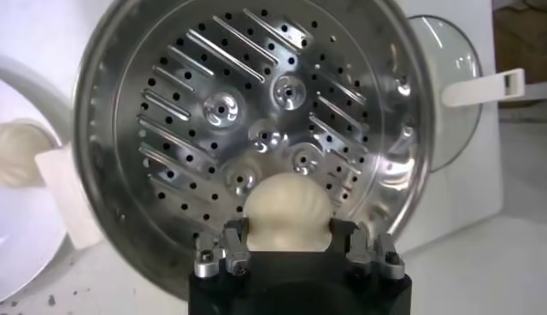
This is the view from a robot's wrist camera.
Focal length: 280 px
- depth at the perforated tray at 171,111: 0.269 metres
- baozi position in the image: 287,210
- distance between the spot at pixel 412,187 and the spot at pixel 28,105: 0.445 metres
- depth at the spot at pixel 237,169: 0.295 metres
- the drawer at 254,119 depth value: not in frame
